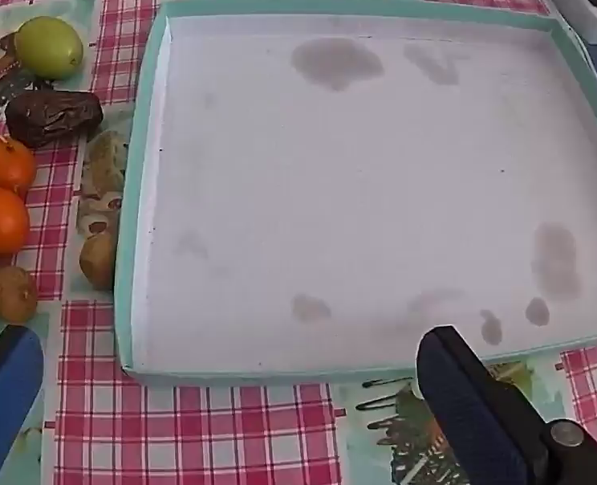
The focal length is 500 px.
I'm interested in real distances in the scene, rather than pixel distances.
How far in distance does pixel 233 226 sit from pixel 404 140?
0.109 meters

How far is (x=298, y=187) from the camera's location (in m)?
0.248

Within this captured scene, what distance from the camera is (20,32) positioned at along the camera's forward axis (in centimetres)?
25.1

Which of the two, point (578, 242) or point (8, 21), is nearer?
point (578, 242)

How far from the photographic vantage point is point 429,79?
0.294 metres

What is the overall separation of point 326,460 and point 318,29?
0.831 ft

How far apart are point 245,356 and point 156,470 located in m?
0.062

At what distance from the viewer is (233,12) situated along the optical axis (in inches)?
11.21

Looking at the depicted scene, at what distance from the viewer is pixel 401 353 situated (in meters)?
0.215

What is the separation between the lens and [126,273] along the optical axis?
0.650 feet

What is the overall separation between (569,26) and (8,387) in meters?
0.433

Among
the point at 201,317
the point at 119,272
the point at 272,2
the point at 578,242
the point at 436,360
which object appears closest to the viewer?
the point at 436,360

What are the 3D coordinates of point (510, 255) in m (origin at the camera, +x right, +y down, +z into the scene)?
(0.111, 0.009, 0.241)

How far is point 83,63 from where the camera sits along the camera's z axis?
0.282 metres

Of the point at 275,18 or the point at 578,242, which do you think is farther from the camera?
the point at 275,18

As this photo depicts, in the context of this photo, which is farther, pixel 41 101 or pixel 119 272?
pixel 41 101

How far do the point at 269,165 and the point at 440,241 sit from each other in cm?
9.7

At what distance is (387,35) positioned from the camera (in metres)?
0.308

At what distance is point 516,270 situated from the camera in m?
0.238

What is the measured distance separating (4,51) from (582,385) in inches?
16.31

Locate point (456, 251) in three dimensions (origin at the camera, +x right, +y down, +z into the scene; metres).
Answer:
(0.080, 0.006, 0.240)

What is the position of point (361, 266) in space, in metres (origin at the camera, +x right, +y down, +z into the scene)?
(0.030, 0.011, 0.232)

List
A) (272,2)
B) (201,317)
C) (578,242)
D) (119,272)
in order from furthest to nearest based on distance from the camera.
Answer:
(272,2) > (578,242) > (201,317) > (119,272)
